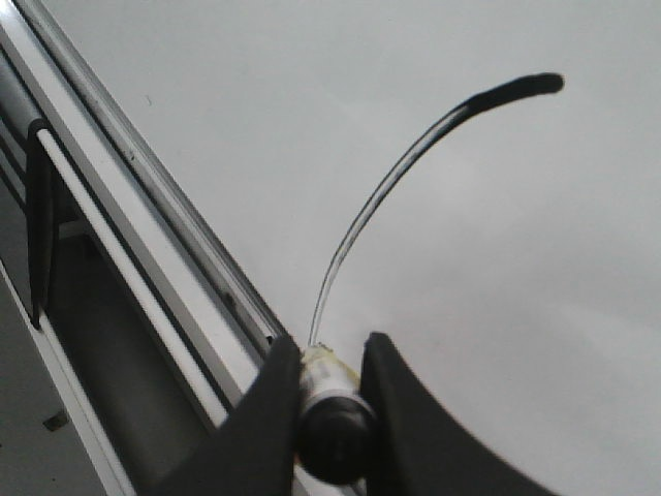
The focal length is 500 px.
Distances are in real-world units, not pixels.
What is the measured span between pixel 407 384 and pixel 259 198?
0.190m

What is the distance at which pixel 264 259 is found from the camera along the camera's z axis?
0.262 m

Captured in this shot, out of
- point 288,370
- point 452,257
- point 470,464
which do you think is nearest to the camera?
point 470,464

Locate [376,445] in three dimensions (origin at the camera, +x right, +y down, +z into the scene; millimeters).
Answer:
(7, 35, 85)

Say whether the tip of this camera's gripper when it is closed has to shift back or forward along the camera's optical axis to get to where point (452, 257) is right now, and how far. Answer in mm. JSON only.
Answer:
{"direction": "forward", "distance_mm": 87}

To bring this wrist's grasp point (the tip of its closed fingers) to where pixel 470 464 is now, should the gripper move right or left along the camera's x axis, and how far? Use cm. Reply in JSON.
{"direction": "right", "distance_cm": 1.7}

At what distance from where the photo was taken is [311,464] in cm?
8.3

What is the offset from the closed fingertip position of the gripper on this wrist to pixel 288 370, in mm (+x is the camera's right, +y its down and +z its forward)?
(-9, -7, -23)

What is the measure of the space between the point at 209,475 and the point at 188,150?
0.258 meters

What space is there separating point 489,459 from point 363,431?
0.024 meters

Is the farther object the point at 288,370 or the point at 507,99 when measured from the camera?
the point at 507,99

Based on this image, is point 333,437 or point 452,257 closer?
point 333,437

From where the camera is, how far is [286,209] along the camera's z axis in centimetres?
25.5

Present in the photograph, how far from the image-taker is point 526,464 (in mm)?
185

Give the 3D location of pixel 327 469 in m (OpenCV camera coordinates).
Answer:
(-0.001, 0.038, 0.084)

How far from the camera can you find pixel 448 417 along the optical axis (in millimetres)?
79

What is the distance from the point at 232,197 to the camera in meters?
0.277

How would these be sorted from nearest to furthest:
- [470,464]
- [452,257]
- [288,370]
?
[470,464], [288,370], [452,257]

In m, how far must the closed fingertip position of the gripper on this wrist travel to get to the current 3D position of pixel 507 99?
0.148

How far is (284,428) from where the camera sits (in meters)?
0.077

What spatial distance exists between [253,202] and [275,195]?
0.015 m

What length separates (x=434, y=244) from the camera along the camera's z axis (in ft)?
0.686

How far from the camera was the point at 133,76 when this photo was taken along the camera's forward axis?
1.103 ft

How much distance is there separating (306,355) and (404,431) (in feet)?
0.149

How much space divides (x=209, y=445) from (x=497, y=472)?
0.039m

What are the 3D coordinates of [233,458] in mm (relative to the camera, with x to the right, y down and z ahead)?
(-14, 30, 69)
